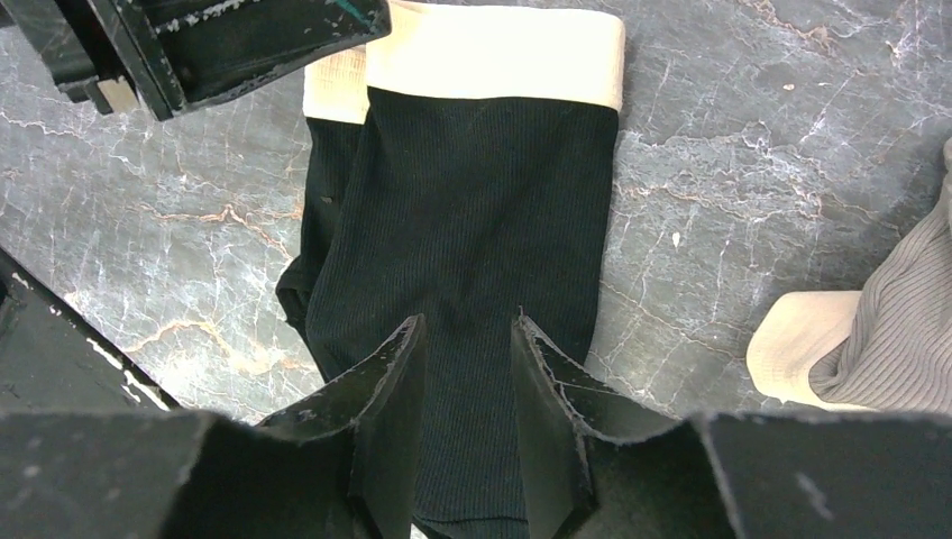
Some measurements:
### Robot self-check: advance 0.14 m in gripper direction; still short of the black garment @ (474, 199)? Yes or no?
No

